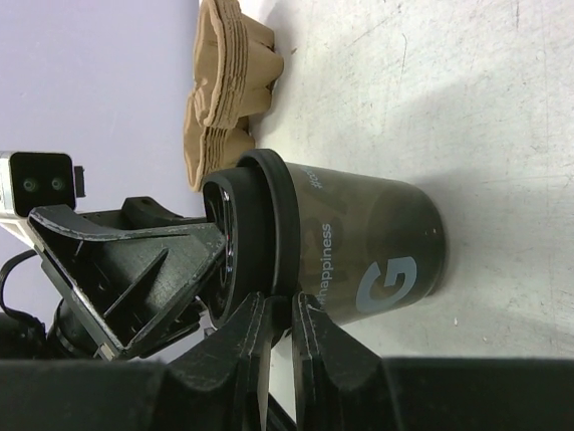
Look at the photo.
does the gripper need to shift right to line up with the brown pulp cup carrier No.
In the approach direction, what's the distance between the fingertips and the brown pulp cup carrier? 24.7 centimetres.
